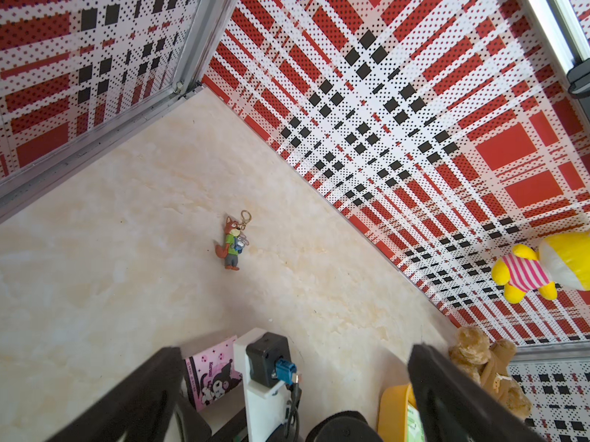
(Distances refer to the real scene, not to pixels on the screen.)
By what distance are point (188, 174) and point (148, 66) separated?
0.592 feet

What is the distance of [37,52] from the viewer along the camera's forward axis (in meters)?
0.231

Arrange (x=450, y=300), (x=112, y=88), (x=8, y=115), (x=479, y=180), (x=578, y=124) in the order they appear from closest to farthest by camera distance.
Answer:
(x=8, y=115) → (x=112, y=88) → (x=578, y=124) → (x=479, y=180) → (x=450, y=300)

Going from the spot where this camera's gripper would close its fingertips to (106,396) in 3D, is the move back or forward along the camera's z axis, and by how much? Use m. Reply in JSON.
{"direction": "back", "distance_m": 0.028}

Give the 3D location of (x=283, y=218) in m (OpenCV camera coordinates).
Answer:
(-0.024, -0.006, 0.509)

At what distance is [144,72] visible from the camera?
0.409m

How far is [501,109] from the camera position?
0.425m

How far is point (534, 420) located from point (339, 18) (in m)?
1.101

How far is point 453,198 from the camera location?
1.865 feet

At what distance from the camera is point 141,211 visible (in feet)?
1.120

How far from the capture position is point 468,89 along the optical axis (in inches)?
16.51

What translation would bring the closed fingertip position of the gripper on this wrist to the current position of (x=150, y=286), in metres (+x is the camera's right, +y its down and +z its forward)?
(-0.182, 0.028, 0.217)

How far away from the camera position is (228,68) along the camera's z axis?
1.697 ft

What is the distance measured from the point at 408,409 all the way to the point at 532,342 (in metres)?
0.670

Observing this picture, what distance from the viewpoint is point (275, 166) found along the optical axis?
55.8 centimetres

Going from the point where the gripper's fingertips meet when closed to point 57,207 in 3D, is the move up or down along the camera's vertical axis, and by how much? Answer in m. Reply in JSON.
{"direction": "up", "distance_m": 0.065}

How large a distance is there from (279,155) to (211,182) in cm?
20.2

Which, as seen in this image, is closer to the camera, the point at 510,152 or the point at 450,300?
the point at 510,152

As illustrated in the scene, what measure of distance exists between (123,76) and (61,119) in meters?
0.105

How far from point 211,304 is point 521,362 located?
102.9 cm

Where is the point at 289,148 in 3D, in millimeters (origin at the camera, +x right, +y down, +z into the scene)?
(-14, -168, 608)

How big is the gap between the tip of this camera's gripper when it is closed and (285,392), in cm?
20.7

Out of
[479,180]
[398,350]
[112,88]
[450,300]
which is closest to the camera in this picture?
[112,88]

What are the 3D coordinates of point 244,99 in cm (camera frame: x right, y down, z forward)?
(-11.2, -25.5, 55.2)

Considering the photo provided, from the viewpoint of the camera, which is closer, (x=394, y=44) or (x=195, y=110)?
(x=394, y=44)

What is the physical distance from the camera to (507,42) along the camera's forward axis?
36.5 centimetres
